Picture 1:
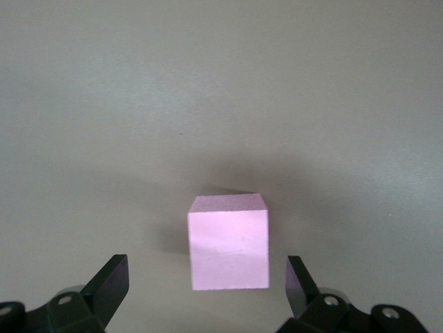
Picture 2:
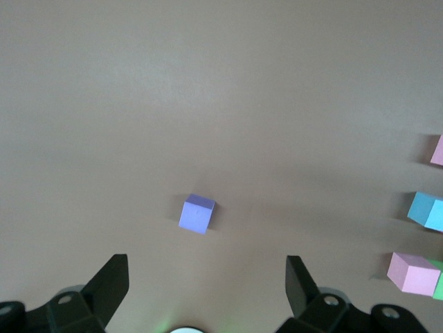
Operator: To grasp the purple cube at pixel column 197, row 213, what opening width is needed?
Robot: 0.06 meters or so.
